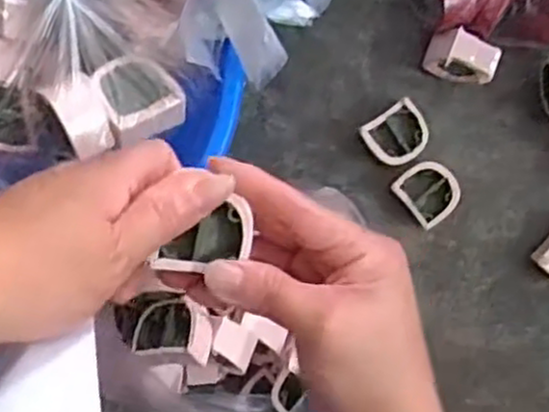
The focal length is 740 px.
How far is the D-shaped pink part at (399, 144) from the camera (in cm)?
57.3
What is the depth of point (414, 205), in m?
0.56
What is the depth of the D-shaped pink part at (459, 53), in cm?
55.8
